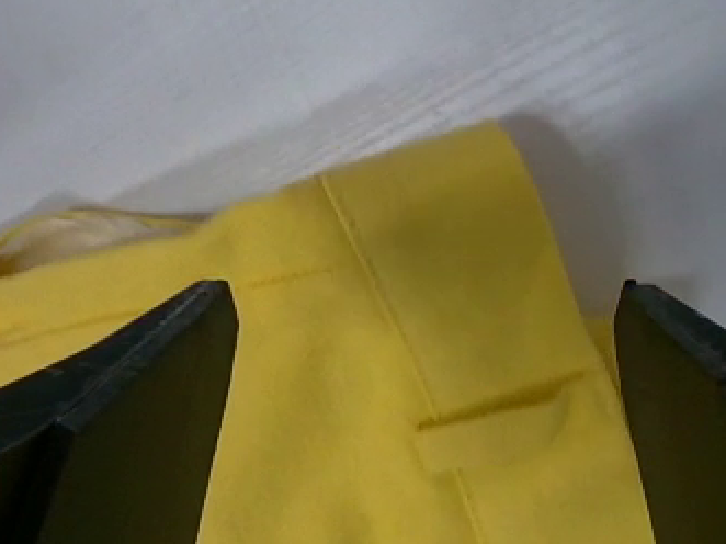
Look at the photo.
<question>Quick one: depth of point [470, 80]? Round it.</question>
<answer>0.20 metres</answer>
<question>Along the viewing direction, how far away is point [716, 205]? Round it.</question>
<answer>0.19 metres</answer>
<question>Let me know the depth of point [705, 387]. Round it.</question>
<answer>0.10 metres</answer>
<question>Along the viewing direction, how far away is point [718, 523]? Round it.</question>
<answer>0.10 metres</answer>
